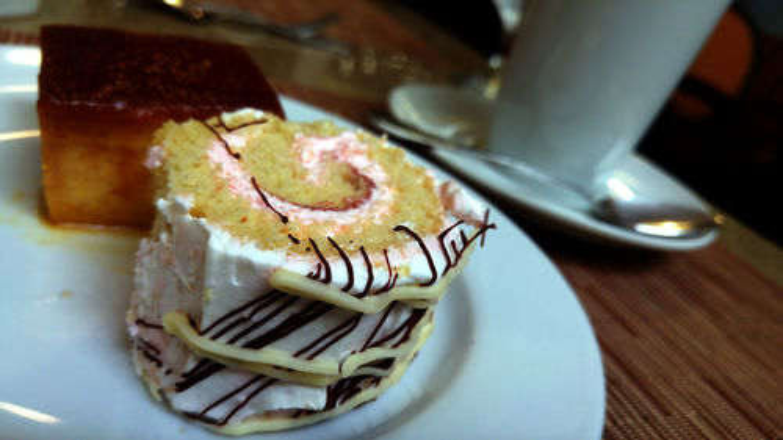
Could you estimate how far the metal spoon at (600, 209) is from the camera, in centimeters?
I'd say 32.5 cm.

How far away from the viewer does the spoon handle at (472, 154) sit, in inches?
I'd estimate 12.5 in.

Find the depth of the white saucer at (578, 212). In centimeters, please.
It's roughly 31.3 cm from the lens.

